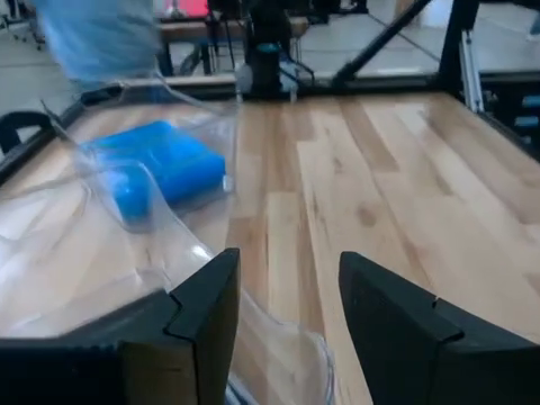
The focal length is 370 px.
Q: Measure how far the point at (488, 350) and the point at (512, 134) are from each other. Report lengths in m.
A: 0.624
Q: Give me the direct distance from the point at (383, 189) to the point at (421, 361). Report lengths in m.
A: 0.401
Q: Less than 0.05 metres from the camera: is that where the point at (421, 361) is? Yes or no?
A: no
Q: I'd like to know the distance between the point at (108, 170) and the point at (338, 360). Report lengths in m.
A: 0.299
